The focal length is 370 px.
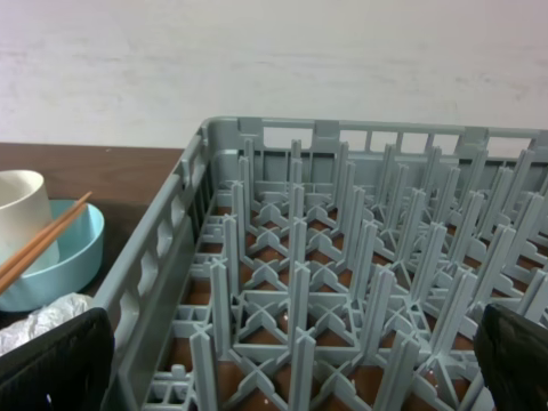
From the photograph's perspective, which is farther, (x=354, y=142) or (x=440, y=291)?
(x=354, y=142)

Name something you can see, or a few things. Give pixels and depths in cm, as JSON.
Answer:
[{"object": "rack wall", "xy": [160, 274], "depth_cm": 26.0}, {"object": "cup", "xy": [0, 211], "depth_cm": 28.0}]

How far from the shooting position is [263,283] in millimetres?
317

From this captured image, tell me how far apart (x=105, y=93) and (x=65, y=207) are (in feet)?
0.879

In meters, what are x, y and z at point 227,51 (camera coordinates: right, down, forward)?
(-0.065, -0.217, 0.525)

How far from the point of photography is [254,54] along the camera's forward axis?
20.68 inches

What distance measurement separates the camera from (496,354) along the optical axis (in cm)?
7.9

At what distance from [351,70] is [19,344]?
489 mm

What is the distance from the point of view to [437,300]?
0.294 m

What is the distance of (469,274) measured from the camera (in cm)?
22.8

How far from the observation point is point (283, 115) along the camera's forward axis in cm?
56.9

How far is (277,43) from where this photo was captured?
51.7 centimetres

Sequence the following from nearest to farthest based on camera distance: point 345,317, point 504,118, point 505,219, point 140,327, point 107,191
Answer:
1. point 140,327
2. point 345,317
3. point 505,219
4. point 107,191
5. point 504,118

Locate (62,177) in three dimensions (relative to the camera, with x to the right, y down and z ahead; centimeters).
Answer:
(-29.1, -3.9, 51.8)

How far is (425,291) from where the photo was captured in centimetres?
29.3

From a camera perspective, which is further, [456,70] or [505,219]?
[456,70]

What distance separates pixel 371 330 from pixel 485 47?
464 millimetres

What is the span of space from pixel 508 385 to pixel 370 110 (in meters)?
0.525
